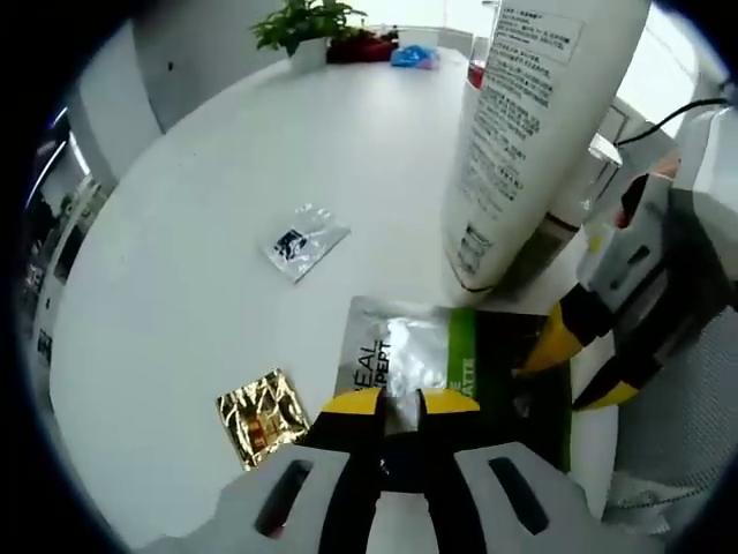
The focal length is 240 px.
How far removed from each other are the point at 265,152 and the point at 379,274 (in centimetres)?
24.8

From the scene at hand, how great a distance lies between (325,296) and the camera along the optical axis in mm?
163

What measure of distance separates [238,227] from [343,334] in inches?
5.93

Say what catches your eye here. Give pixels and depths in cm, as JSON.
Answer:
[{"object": "white desk", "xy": [230, 207], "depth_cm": 21.1}]

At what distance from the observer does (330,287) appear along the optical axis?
166 mm

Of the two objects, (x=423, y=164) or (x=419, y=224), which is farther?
(x=423, y=164)

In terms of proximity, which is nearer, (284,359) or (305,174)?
(284,359)

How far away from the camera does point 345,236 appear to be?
186 mm

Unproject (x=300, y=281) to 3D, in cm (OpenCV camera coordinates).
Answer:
(-6.6, -0.3, 16.8)

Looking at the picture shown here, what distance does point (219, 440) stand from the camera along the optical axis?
0.361ft

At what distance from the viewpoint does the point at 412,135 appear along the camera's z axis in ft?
0.878

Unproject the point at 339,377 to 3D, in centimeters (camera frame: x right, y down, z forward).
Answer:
(-3.2, 5.6, 13.7)

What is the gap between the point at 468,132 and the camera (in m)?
0.083

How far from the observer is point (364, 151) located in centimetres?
24.6

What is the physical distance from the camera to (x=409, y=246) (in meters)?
0.182

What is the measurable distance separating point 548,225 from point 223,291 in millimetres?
223

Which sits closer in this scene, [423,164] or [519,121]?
[519,121]

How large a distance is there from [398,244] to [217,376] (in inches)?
6.67
